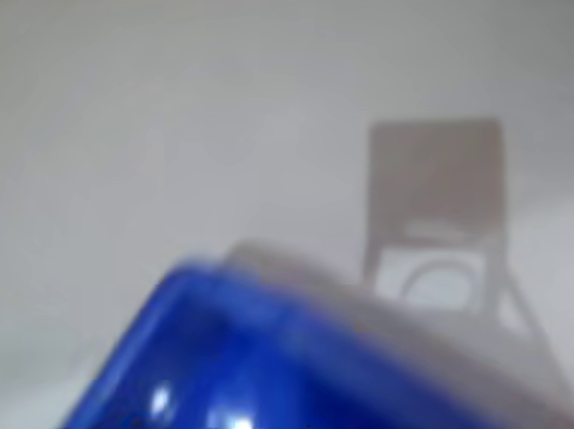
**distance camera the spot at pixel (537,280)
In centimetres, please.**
The camera is 18.9cm from the spot at pixel (537,280).

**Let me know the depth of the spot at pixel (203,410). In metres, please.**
0.204m or so.

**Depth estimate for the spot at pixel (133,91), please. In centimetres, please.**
I'd say 25.1cm.

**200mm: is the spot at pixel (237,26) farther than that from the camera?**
Yes.

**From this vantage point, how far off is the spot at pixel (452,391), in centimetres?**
18.6cm or so.

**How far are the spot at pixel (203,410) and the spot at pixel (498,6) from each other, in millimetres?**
200mm or so.

